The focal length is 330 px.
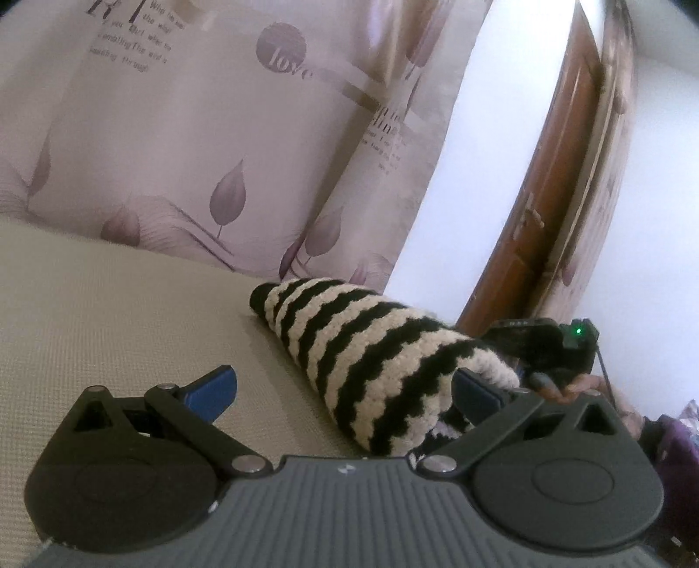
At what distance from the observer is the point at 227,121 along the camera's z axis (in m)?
0.38

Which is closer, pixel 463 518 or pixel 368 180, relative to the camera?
pixel 463 518

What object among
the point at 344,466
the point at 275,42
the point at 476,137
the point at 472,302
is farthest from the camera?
the point at 472,302

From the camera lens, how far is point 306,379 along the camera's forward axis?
0.26m

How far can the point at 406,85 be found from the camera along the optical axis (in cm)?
42.9

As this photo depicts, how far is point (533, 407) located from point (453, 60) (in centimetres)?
69.2

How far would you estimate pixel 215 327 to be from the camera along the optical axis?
0.28 m

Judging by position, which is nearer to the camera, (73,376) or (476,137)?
(73,376)

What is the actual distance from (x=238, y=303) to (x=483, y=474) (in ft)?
1.10

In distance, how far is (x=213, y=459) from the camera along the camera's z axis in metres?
0.06

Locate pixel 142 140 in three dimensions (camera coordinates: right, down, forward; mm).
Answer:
(-255, -193, 318)

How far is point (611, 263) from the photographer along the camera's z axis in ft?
3.97

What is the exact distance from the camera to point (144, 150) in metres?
0.33

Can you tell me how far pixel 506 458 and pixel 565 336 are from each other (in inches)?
13.80

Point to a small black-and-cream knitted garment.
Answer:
(371,350)

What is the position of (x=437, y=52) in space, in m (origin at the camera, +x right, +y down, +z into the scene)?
(0.176, -0.461, 0.477)

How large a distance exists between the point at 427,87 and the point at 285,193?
1.093 feet

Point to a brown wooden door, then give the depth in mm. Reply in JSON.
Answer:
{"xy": [546, 219], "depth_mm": 1065}

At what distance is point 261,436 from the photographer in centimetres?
17.6
